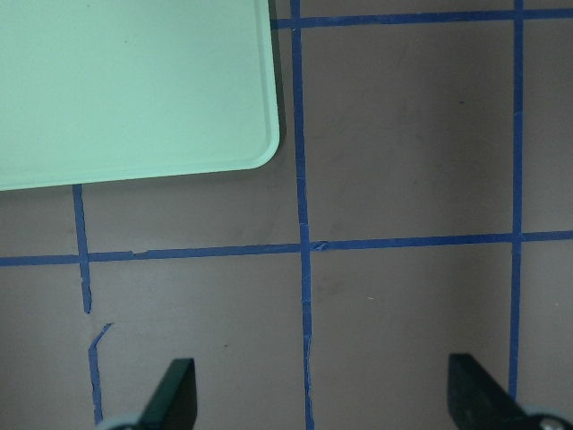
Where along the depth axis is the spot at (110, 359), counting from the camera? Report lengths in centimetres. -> 47.0
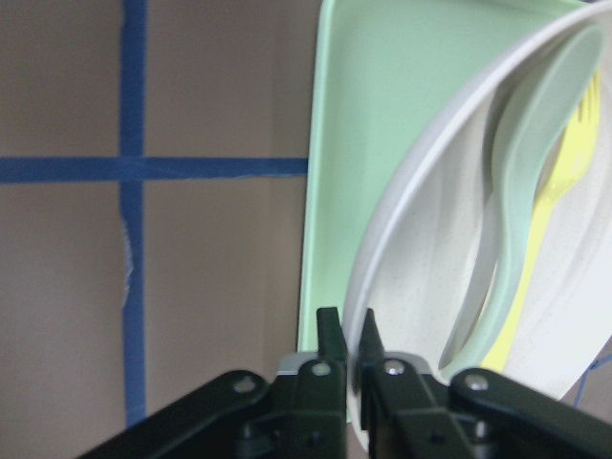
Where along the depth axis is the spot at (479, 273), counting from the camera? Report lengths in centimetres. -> 24.4
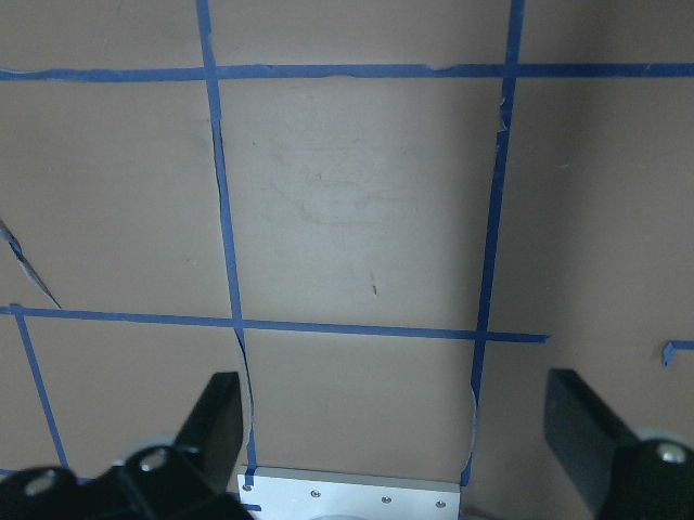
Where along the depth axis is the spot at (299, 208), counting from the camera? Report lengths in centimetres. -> 44.7
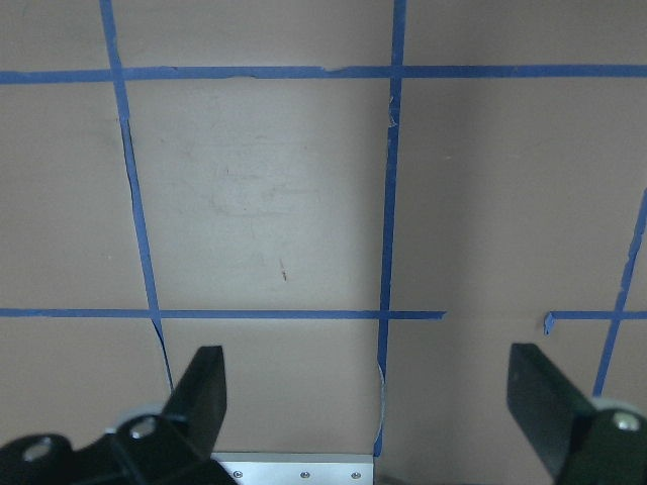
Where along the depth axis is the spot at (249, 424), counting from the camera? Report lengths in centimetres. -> 54.0
